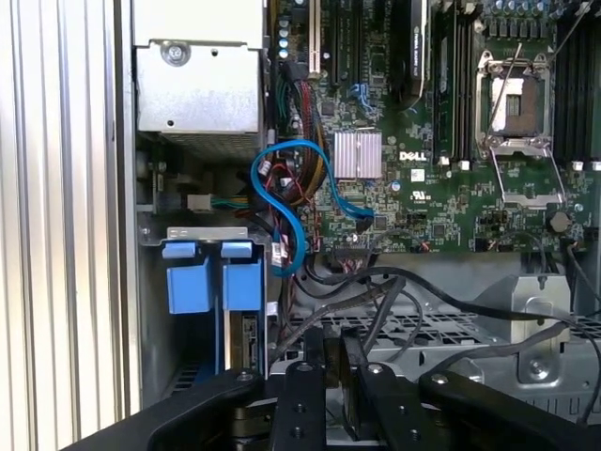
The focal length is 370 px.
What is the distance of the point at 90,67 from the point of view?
0.339 metres

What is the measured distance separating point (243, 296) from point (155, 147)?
0.100 metres

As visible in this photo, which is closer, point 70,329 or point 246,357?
point 246,357

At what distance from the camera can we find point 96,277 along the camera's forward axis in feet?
1.142

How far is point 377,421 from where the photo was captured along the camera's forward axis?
3.57 inches

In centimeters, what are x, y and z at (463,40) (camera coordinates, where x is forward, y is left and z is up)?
(33.7, -15.0, 17.4)

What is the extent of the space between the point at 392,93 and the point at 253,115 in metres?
0.177

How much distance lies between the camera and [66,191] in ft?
1.120

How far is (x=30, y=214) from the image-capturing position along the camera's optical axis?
338 millimetres

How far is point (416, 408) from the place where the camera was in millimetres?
93

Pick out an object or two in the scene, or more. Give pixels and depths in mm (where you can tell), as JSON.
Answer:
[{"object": "blue cable", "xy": [290, 217]}, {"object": "motherboard", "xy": [423, 187], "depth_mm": 355}]

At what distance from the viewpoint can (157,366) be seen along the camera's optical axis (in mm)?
237

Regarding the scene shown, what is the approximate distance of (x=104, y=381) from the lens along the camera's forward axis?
353 mm

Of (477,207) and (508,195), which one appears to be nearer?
(508,195)

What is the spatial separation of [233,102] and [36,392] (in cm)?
34.2

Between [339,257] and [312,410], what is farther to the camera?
[339,257]

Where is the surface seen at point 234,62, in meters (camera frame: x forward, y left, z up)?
(0.192, 0.034, 0.087)

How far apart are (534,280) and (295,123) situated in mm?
232
